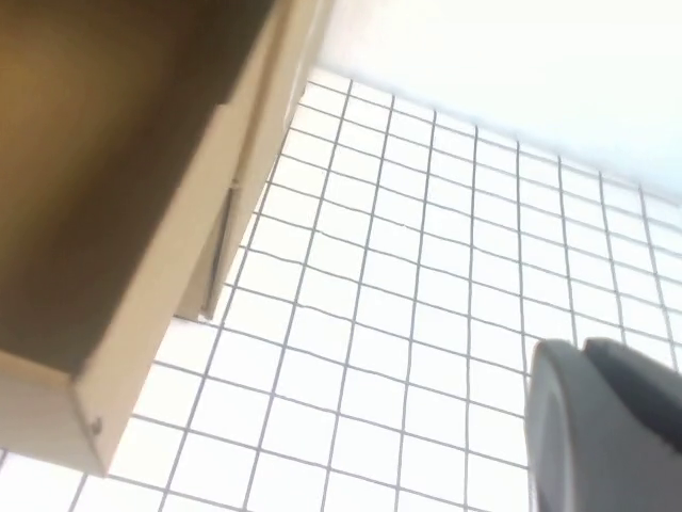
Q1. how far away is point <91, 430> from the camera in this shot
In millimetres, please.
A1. 205 millimetres

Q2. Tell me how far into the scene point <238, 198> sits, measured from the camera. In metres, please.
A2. 0.369 metres

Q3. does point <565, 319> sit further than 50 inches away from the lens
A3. no

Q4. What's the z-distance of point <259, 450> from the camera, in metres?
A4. 0.421 metres

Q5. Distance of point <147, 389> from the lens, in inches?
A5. 16.8 inches

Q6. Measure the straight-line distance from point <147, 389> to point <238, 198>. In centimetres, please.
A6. 15.1 centimetres

